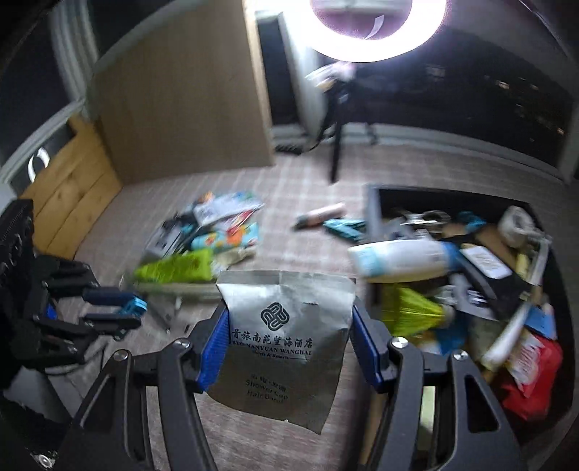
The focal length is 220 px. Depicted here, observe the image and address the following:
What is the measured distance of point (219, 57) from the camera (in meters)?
0.300

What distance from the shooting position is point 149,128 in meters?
0.428

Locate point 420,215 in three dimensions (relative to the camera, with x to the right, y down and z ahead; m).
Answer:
(0.179, -0.036, 0.269)

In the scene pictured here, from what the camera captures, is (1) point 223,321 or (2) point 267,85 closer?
(1) point 223,321

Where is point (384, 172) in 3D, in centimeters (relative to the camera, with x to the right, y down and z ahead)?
(17.3, -12.6, 37.1)

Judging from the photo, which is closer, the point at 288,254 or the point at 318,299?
the point at 318,299

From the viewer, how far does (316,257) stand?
285mm

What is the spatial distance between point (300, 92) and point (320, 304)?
46.6 centimetres

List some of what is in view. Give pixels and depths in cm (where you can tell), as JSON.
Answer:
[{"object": "tall wooden panel", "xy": [181, 101], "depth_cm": 37.3}, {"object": "silver shower-cap packet", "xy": [286, 348], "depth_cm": 10.0}, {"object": "clothespin", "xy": [135, 306]}, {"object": "tripod", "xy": [337, 145], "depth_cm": 34.5}]

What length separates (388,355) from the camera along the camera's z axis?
0.070 m

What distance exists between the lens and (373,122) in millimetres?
474

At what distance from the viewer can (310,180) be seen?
38.9cm

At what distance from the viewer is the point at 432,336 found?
0.178 m

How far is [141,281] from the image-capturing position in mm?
287

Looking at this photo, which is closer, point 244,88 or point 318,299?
point 318,299

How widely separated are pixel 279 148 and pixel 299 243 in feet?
0.891

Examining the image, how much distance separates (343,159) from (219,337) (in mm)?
411

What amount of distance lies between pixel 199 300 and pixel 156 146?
1.436 feet
